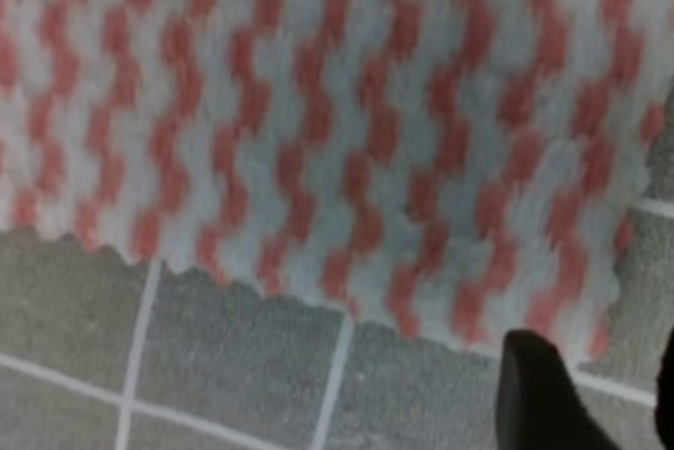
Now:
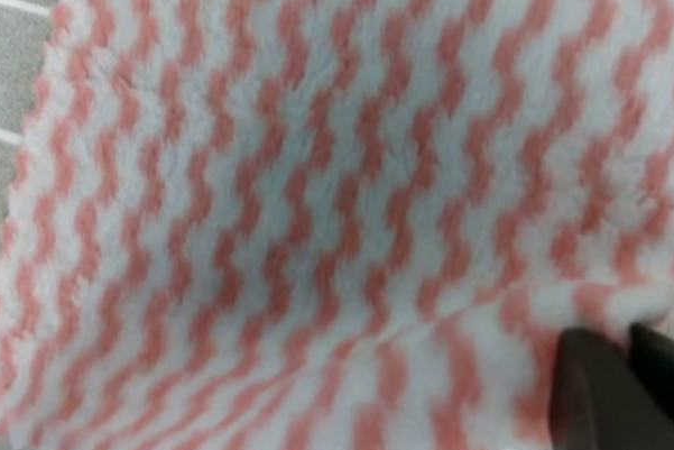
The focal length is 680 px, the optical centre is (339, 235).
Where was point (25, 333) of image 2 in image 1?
out of view
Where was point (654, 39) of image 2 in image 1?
out of view
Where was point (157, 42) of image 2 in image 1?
out of view
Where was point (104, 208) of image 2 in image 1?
out of view
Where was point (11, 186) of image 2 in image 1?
out of view
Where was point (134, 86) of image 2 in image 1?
out of view
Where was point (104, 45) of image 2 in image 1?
out of view
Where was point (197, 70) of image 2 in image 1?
out of view
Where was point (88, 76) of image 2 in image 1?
out of view
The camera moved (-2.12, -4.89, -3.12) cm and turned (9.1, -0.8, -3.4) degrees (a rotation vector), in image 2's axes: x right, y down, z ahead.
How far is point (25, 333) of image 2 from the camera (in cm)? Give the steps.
Match in image 1: out of view, so can't triangulate
Depth by eye: about 18.7 cm
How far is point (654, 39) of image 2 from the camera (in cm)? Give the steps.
Match in image 1: out of view, so can't triangulate
Depth by eye: about 15.5 cm
